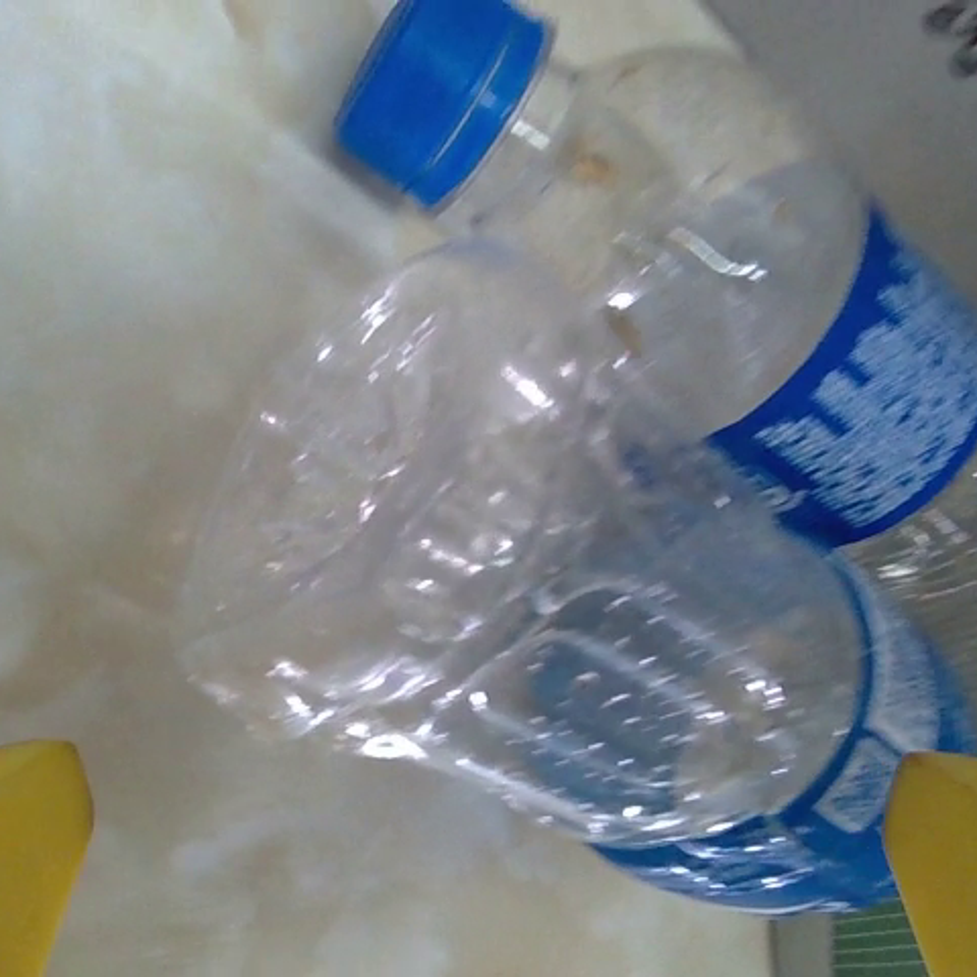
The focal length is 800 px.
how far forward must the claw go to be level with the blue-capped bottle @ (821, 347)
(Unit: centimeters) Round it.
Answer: Roughly 5 centimeters.
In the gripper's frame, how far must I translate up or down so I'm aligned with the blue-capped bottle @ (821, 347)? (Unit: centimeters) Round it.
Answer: 4 centimeters up.
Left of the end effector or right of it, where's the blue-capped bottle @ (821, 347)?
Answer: Right.
